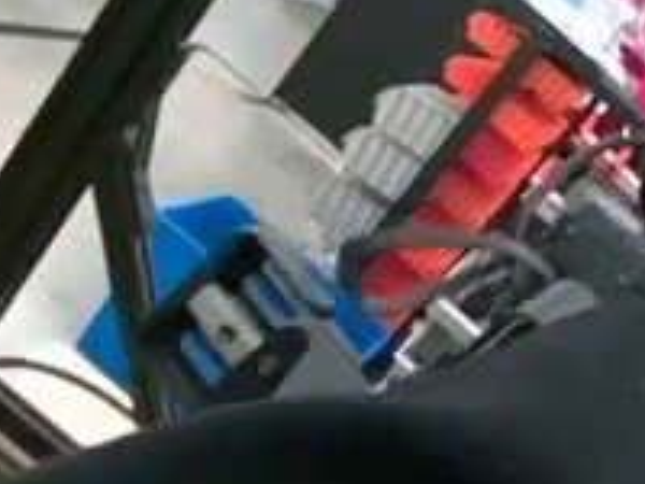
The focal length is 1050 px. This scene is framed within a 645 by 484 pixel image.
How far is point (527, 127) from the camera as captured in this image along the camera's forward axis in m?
2.623

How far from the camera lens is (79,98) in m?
0.609

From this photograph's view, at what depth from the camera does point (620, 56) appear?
8.787 feet

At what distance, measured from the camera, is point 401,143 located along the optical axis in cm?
289.5

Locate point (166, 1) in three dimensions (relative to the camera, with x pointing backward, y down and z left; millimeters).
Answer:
(-586, -124, 80)

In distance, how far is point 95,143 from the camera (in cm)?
61.4

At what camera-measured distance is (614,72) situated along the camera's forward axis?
8.481 feet

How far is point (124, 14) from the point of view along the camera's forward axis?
1.943 feet

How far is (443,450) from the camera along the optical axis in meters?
0.099

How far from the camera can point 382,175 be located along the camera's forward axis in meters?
2.912

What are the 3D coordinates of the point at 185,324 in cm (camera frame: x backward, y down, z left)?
(-33.5, 2.7, 4.2)
